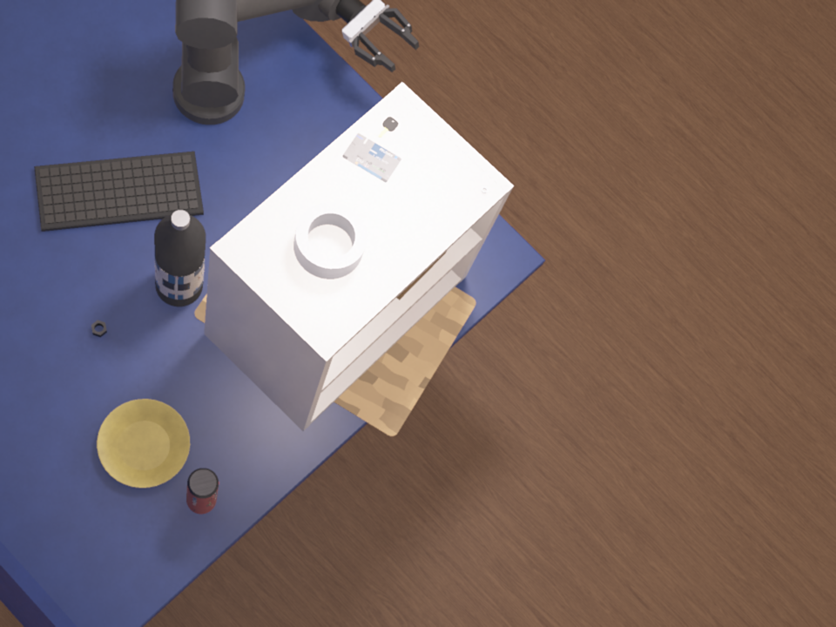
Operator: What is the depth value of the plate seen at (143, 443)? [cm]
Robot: 260 cm.
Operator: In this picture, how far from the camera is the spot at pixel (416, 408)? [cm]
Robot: 352 cm.
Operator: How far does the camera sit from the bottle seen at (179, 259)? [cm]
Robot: 248 cm.
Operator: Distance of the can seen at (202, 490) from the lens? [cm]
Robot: 246 cm.
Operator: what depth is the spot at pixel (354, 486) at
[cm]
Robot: 343 cm.
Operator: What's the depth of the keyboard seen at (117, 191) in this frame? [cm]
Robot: 274 cm.
